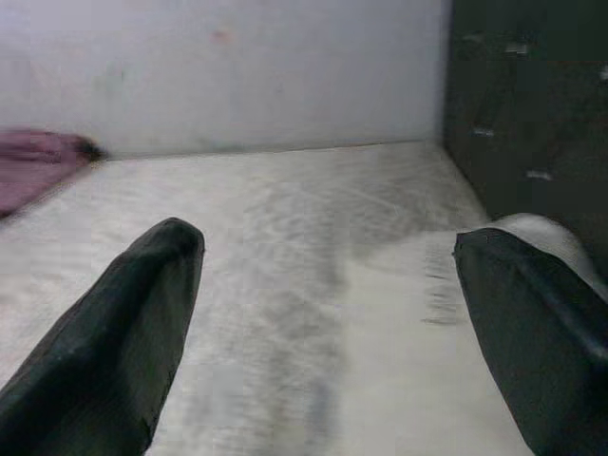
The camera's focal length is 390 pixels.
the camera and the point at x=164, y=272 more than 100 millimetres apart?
No.
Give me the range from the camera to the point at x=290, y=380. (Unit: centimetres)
It's 55.0 centimetres away.
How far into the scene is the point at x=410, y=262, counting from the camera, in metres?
About 0.524 metres from the camera.
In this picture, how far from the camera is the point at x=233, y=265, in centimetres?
That's 79.8 centimetres.
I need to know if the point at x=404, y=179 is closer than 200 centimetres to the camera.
Yes.
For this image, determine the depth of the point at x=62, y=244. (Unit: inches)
Around 37.3 inches.
